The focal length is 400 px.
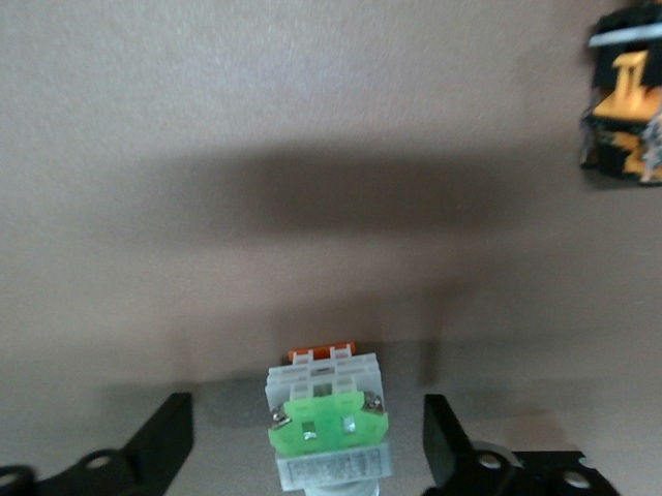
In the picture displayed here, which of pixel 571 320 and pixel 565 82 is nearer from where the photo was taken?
pixel 565 82

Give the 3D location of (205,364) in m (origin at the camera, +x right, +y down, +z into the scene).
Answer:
(-0.048, 0.041, 0.148)

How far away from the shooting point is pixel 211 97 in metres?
0.12

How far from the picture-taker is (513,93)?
0.12m

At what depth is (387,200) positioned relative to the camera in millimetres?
133

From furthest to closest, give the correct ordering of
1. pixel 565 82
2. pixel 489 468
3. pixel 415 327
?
pixel 415 327
pixel 565 82
pixel 489 468

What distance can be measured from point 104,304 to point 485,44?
0.490ft

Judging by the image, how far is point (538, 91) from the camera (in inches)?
4.90

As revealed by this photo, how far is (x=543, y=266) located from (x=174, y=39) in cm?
14.1

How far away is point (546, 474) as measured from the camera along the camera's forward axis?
0.11 meters

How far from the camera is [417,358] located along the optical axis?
0.501 feet

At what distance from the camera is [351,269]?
139 millimetres

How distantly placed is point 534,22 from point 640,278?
0.10 meters

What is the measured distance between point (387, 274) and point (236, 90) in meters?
0.08

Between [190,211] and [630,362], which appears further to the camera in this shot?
[630,362]

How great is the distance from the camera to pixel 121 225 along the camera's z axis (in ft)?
0.42

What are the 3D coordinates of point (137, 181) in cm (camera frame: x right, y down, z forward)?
(-6.2, -2.2, 12.4)

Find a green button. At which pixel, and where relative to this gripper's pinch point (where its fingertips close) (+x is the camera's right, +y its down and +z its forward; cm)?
(326, 434), offset (0.8, -0.3, -3.5)
